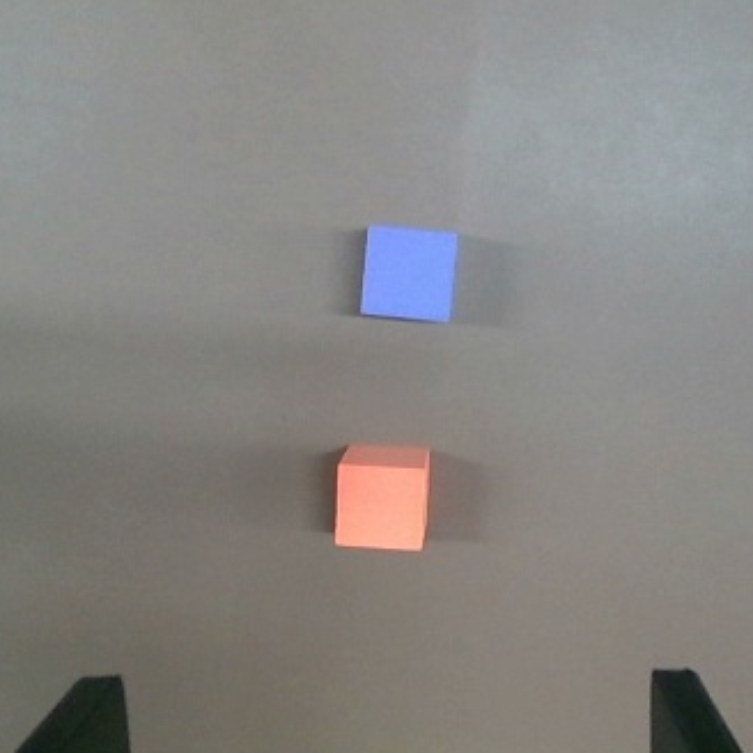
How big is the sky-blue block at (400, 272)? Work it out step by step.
True size ≈ 6.0 cm
Opposite edges: (363, 269), (452, 278)
Size in pixels = √((452 − 363)² + (278 − 269)²) = 89 px
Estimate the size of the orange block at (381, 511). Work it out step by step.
True size ≈ 7.3 cm
Opposite edges: (380, 547), (385, 446)
Size in pixels = √((385 − 380)² + (547 − 446)²) = 101 px
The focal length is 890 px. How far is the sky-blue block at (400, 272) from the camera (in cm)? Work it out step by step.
Distance = focal length × true size / size in pixels = 890 × 6.0 / 89 = 60.0 cm
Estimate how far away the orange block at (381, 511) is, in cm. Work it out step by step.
Distance = focal length × true size / size in pixels = 890 × 7.3 / 101 = 64.3 cm
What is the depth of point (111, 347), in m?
0.67
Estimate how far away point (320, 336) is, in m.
0.67
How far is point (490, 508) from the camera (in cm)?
68.6
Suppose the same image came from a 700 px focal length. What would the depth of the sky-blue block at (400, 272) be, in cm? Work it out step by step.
Distance = focal length × true size / size in pixels = 700 × 6.0 / 89 = 47.2 cm
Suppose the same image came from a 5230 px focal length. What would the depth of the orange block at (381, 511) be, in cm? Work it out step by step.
Distance = focal length × true size / size in pixels = 5230 × 7.3 / 101 = 378.0 cm
